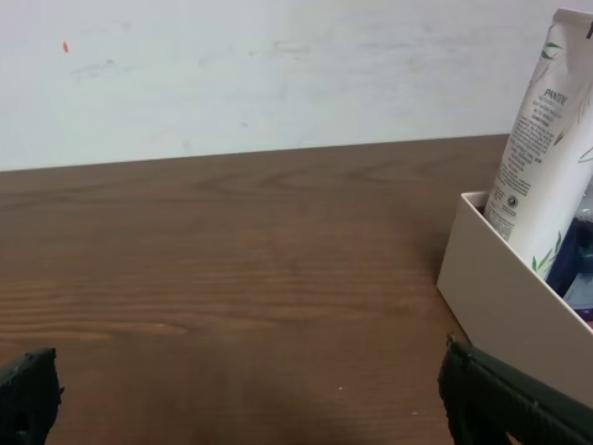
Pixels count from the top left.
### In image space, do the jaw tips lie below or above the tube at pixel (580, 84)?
Below.

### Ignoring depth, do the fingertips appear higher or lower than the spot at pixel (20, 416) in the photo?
Higher.

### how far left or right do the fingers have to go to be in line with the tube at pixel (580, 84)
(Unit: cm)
Right: 17.8 centimeters.

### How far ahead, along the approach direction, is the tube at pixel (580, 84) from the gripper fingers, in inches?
About 5.9 inches.

